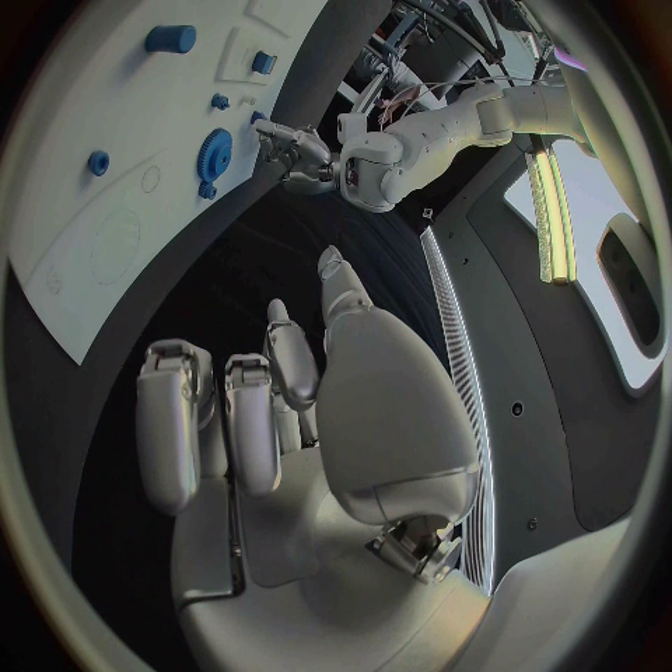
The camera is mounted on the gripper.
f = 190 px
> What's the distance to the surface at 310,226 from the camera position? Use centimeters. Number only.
103.5
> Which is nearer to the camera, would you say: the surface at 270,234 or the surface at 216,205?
surface at 216,205
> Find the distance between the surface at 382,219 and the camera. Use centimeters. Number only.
184.3
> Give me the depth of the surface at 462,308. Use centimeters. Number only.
153.5
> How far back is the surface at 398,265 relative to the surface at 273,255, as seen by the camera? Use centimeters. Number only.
79.5
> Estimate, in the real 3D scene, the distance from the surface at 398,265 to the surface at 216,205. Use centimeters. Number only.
158.2
